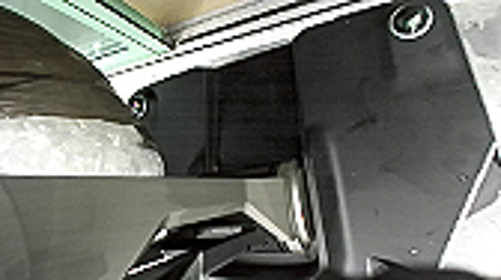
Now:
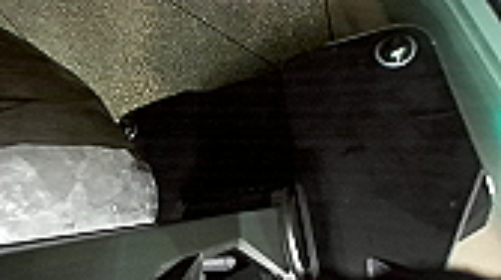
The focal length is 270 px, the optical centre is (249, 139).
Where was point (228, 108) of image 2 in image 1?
[237, 84]
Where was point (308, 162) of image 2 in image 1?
[316, 136]
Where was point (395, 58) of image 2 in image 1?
[410, 28]
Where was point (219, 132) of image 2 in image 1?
[228, 107]
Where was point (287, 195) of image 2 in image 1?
[294, 167]
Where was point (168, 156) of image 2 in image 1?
[178, 131]
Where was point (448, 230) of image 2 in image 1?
[455, 207]
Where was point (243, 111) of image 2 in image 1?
[252, 86]
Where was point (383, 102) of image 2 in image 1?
[395, 75]
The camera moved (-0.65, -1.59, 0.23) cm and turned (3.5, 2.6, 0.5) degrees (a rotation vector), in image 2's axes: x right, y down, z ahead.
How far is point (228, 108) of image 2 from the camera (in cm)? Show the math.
Match in image 1: (237, 84)
Lens distortion: small
With the camera's turn undone = (237, 84) rotated by (-3.5, -2.6, -0.5) degrees = (224, 101)
Disparity in y = 101 - 108 = -7 px, too small to triangulate
Estimated depth: about 53.7 cm
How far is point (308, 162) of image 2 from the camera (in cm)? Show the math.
Match in image 1: (316, 136)
Lens distortion: small
With the camera's turn undone = (316, 136) rotated by (-3.5, -2.6, -0.5) degrees = (303, 152)
Disparity in y = 152 - 162 = -10 px
Pixels from centre = 152 - 139 = 13 px
Depth = (focal length * move down - pixels from centre * move ahead) / disparity = (270 * (-1.59) - 13 * 0.23) / (-10) = (-429.3 - 2.99) / (-10) = -432.29 / (-10) = 43.2 cm
